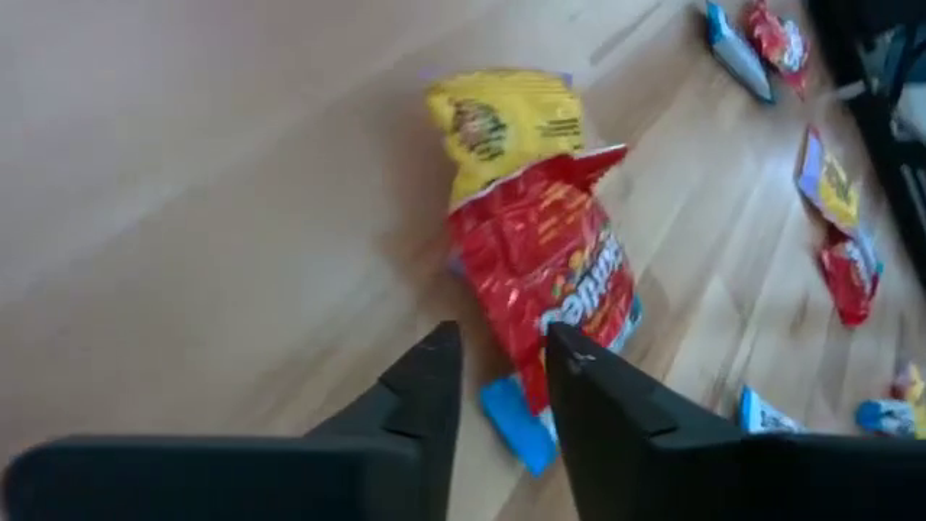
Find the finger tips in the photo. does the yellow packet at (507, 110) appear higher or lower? The yellow packet at (507, 110) is higher in the photo.
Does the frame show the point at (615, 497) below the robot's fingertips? Yes.
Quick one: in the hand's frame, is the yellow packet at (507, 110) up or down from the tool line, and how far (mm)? Move the gripper 50 millimeters up.
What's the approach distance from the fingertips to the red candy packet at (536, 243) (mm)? Estimated 44 millimeters.
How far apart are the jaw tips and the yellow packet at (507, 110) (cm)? Approximately 8.2 centimeters.
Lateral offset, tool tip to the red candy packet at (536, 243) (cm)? 1.2 centimeters to the right or so.
